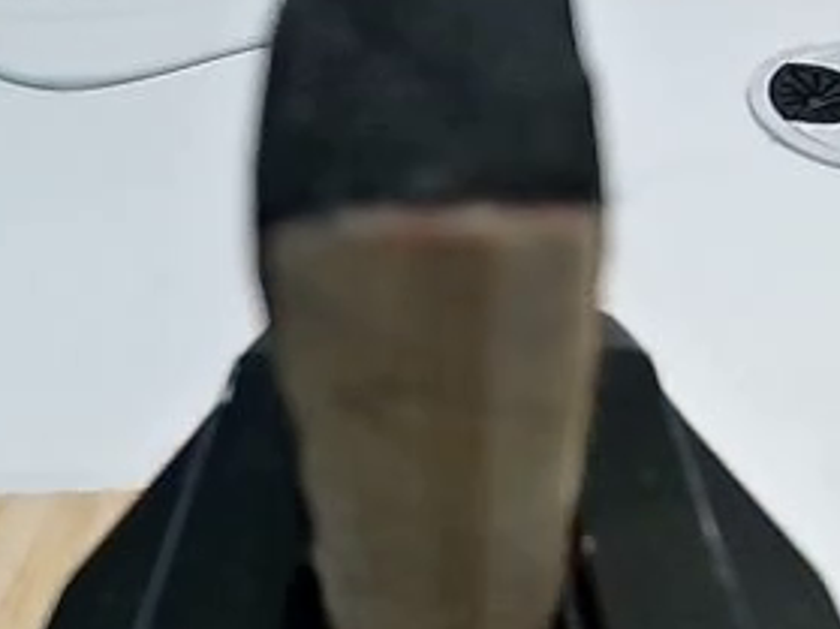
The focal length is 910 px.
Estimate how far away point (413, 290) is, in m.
0.042
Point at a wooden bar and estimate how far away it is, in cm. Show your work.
Pixel: (438, 293)
Edges: (275, 379), (594, 379)
Apparent span = 594 - 275 = 319 px
True span: about 1.6 cm
Depth = focal length * true span / apparent span = 910 * 1.6 / 319 = 4.6 cm
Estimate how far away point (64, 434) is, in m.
0.193
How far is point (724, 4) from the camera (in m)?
0.292
